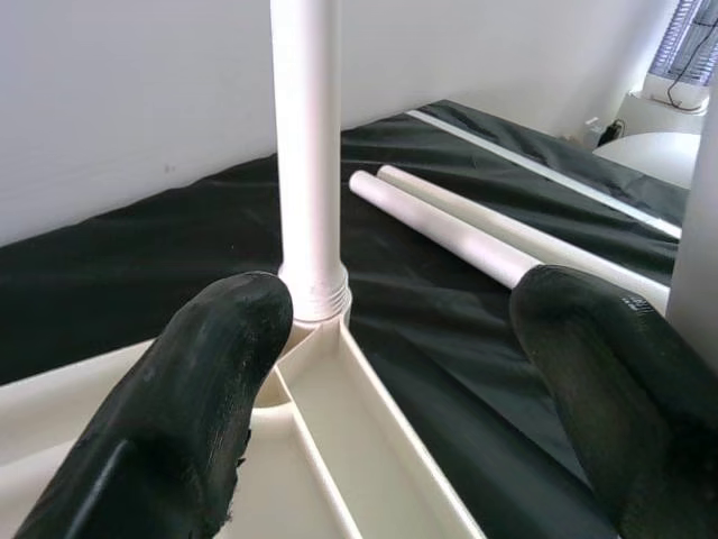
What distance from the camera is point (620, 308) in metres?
0.070

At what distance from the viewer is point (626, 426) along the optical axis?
0.217 feet

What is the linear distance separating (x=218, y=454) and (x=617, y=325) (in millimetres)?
62

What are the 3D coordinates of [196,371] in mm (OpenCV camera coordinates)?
(-23, 14, 63)

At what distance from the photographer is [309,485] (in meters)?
0.253

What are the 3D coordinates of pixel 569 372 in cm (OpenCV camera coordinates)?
(3.6, 1.8, 7.9)

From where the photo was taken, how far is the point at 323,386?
0.291m

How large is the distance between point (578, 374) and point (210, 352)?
59 millimetres

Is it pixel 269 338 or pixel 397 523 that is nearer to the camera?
pixel 269 338

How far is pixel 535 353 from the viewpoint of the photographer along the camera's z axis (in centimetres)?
9.2

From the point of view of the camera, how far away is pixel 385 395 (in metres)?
0.279

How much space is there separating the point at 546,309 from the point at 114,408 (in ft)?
0.238

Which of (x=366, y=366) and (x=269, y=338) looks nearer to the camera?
(x=269, y=338)

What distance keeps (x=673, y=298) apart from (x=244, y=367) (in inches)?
2.97

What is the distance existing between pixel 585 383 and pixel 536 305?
0.062 ft

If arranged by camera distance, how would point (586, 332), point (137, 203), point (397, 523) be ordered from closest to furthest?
1. point (586, 332)
2. point (397, 523)
3. point (137, 203)

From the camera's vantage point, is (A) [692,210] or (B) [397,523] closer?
(A) [692,210]

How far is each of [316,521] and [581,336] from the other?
0.215 meters

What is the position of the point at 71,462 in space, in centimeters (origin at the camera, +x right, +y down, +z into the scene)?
(-3.7, 2.4, 5.7)

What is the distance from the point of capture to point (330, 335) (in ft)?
0.971

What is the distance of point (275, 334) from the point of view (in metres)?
0.089

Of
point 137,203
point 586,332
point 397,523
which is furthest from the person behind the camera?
point 137,203

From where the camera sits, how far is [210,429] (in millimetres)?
62
